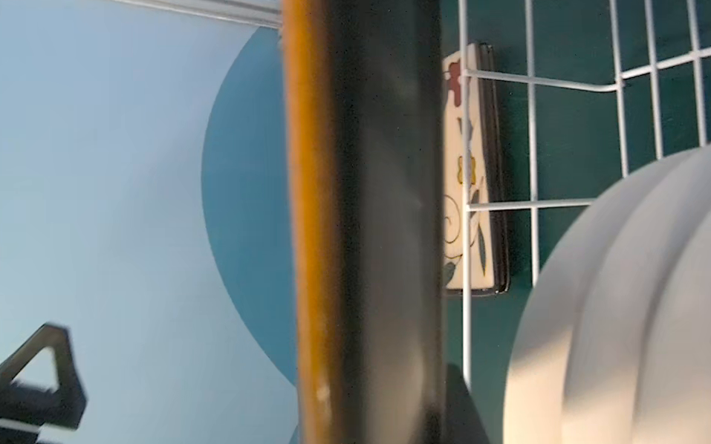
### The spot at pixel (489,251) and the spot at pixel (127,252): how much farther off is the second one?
29.7cm

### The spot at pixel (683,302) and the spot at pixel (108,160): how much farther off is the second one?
57.7cm

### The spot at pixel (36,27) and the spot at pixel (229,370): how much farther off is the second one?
13.3cm

